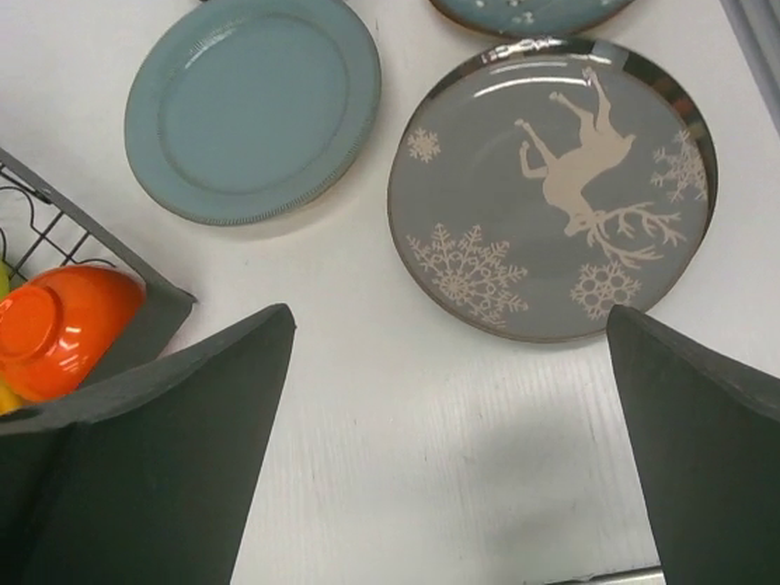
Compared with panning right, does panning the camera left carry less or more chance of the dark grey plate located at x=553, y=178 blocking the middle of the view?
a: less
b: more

a

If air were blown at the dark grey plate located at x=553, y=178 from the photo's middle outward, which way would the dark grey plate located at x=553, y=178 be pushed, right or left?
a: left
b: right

b

